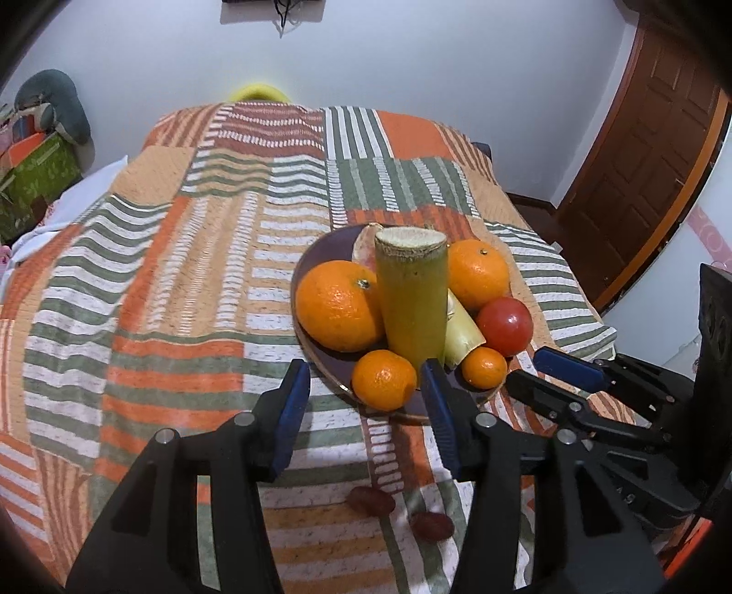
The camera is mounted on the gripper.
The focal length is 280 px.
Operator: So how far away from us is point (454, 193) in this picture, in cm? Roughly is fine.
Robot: 37 centimeters
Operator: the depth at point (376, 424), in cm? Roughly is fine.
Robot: 17 centimeters
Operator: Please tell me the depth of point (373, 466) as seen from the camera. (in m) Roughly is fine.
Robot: 0.15 meters
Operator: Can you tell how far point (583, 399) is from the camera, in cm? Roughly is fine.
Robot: 11 centimeters
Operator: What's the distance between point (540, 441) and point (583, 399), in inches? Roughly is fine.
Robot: 3 inches
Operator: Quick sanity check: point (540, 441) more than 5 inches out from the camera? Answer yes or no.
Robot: No
